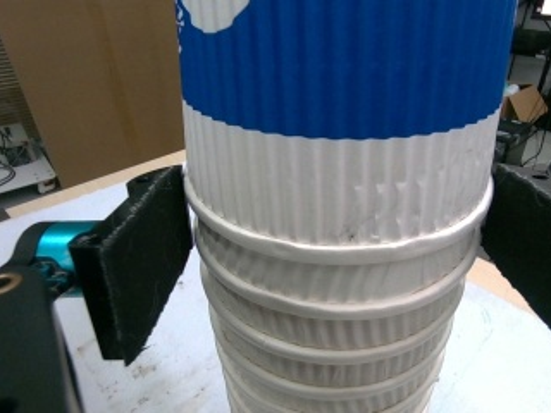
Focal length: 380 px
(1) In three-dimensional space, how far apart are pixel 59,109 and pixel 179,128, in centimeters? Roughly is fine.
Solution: 58 centimeters
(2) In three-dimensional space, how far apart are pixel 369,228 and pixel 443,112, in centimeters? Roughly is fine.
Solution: 2 centimeters
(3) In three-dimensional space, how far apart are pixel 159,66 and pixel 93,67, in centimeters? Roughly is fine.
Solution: 31 centimeters
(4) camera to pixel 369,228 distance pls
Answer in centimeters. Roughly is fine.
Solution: 6 centimeters
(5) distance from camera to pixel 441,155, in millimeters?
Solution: 61 millimeters
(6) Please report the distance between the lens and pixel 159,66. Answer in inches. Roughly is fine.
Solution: 77 inches
